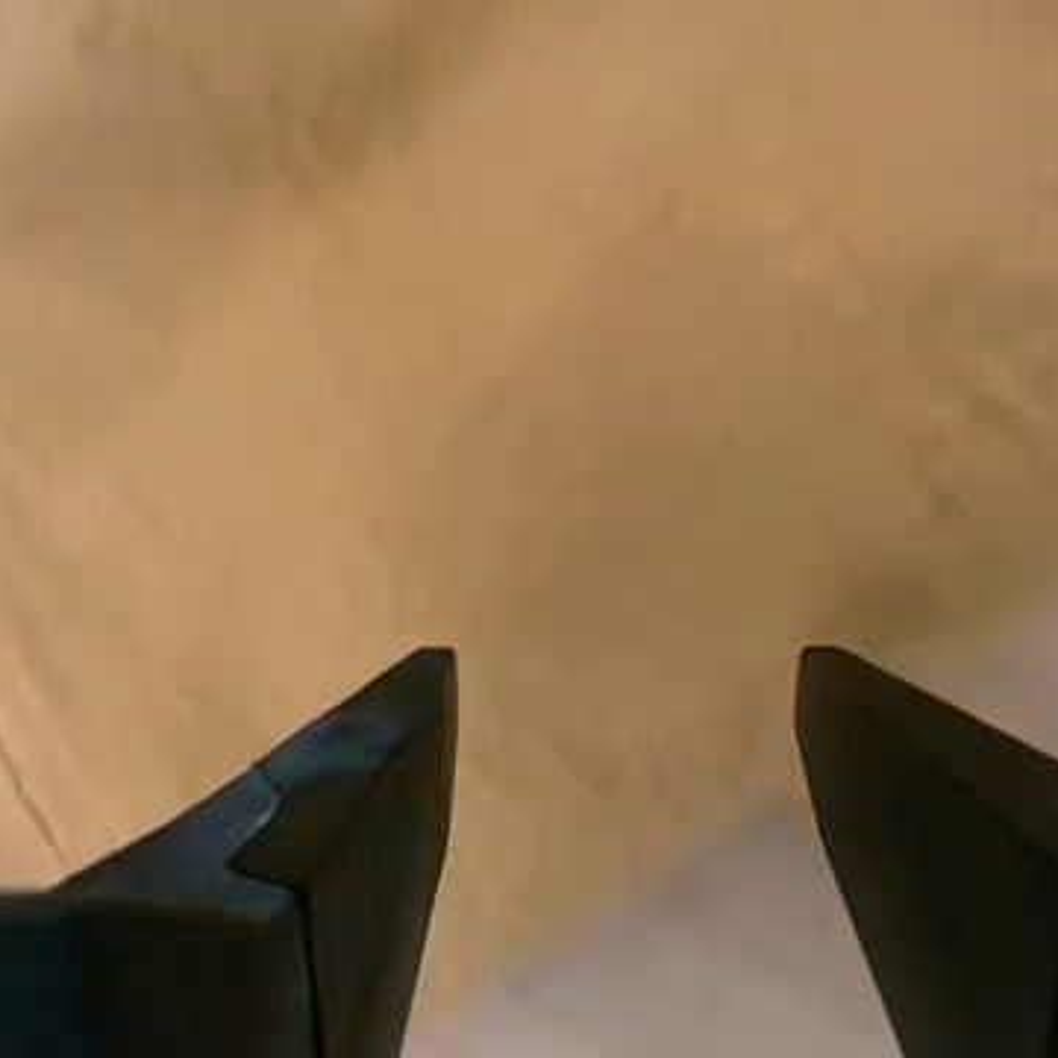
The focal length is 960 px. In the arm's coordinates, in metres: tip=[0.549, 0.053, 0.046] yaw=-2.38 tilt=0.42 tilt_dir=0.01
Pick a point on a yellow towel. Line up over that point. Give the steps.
Yellow towel: pixel (236, 342)
Where the gripper would land: (653, 681)
Error right in the image ≈ -0.055 m
Error up in the image ≈ 0.043 m
Image right, in the arm's axes = (cos(yaw), sin(yaw)) = (cos(-2.38), sin(-2.38)) = (-0.724, -0.690)
Image up, in the arm's axes = (-sin(yaw), cos(yaw)) = (0.690, -0.724)
Move = error right × image right + error up × image up = -0.055 × (-0.724, -0.690) + 0.043 × (0.690, -0.724) = (0.069, 0.007) m
Goal = tip + move = (0.549, 0.053) + (0.069, 0.007) = (0.618, 0.060) m
Length of the move = √(0.069² + 0.007²) = 0.069 m
Lined up before the move (within 0.02 m)? 0.069 ≥ 0.02, so no
